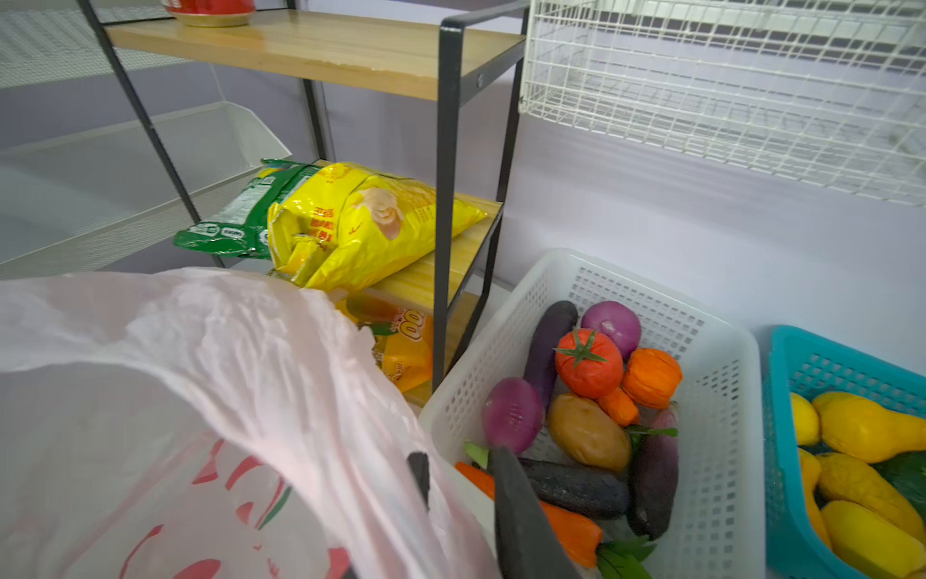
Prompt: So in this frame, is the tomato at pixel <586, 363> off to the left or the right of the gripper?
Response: right

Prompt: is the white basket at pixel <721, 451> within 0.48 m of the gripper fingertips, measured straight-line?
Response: Yep.

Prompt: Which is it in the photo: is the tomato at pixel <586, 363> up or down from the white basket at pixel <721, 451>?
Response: up

